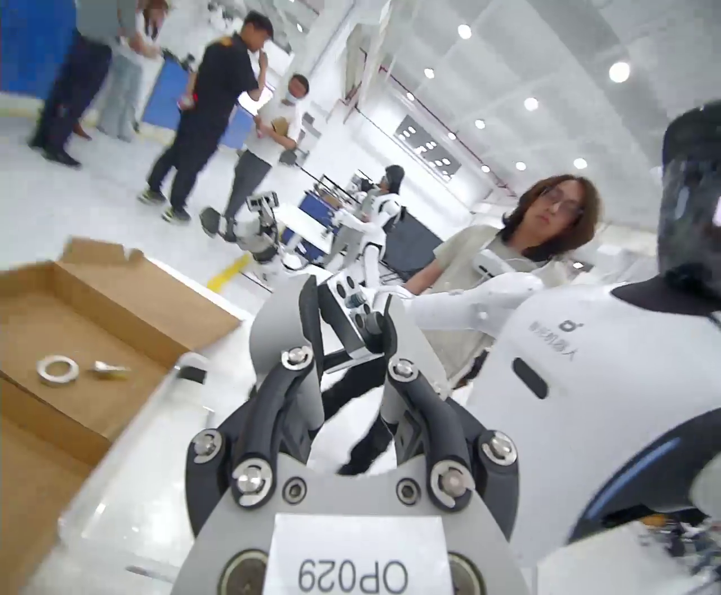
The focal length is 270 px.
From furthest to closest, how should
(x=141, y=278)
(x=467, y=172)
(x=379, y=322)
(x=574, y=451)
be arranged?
(x=467, y=172), (x=141, y=278), (x=574, y=451), (x=379, y=322)

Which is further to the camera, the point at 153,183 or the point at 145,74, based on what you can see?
the point at 145,74

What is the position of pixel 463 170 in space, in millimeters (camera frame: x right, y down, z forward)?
(2646, -3062, 6144)

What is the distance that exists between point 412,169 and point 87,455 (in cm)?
686.5

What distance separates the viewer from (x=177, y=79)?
3.207 m

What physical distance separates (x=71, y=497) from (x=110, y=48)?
262.0 cm

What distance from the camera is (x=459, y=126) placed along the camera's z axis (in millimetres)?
5484

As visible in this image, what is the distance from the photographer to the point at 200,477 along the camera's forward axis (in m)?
0.065

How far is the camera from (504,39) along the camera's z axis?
3026mm

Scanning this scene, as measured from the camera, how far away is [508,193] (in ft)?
19.991

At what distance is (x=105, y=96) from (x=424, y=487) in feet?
13.346

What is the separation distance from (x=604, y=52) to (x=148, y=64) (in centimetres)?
474.1

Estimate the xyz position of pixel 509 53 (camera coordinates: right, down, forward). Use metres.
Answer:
(2.040, -3.186, 3.172)

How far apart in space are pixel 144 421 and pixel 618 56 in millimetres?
4330

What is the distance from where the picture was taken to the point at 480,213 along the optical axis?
640.6cm

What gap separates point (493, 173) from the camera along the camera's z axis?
20.054ft

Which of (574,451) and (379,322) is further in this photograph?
(574,451)

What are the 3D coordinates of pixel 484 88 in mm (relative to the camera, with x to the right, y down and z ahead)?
(2127, -3386, 4059)

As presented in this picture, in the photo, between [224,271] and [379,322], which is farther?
[224,271]

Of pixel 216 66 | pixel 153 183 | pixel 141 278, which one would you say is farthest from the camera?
pixel 153 183

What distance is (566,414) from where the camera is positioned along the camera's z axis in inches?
11.27

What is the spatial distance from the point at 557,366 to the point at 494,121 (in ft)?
19.362

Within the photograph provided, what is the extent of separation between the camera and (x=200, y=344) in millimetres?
549
